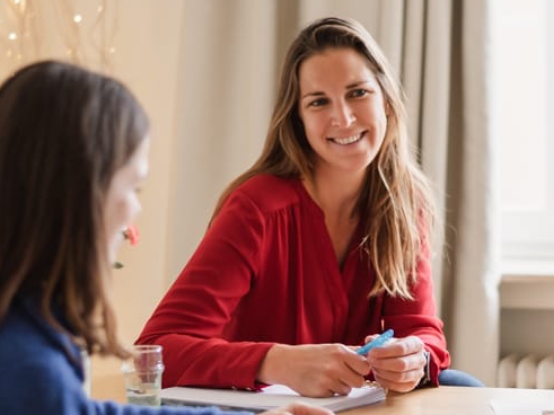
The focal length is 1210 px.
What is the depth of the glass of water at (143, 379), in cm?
174.0
